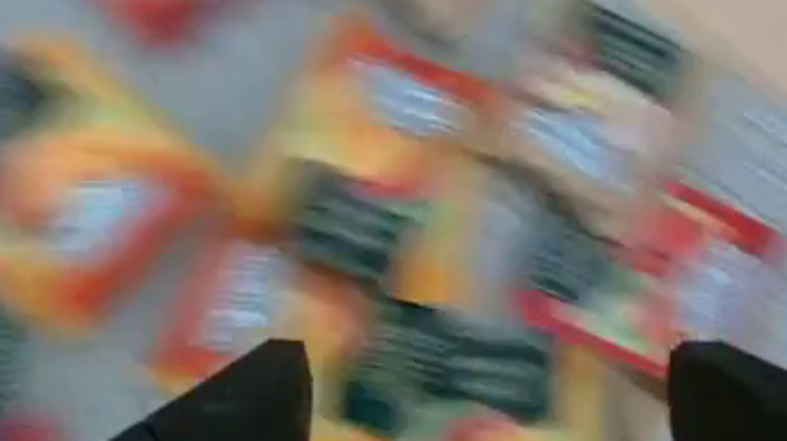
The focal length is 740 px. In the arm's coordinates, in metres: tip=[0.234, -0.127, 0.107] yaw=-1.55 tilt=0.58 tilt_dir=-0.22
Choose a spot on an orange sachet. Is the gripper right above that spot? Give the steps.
Orange sachet: pixel (438, 353)
Going straight down, the gripper lands at: (398, 370)
Error right in the image ≈ 0.011 m
Error up in the image ≈ 0.005 m
Image right, in the arm's axes = (cos(yaw), sin(yaw)) = (cos(-1.55), sin(-1.55)) = (0.021, -1.000)
Image up, in the arm's axes = (-sin(yaw), cos(yaw)) = (1.000, 0.021)
Move = error right * image right + error up * image up = 0.011 * (0.021, -1.000) + 0.005 * (1.000, 0.021) = (0.005, -0.011) m
Goal = tip + move = (0.234, -0.127) + (0.005, -0.011) = (0.239, -0.138) m
Distance to move = sqrt(0.005^2 + (-0.011)^2) = 0.012 m
Lined up (within 0.02 m)? 0.012 < 0.02, so yes
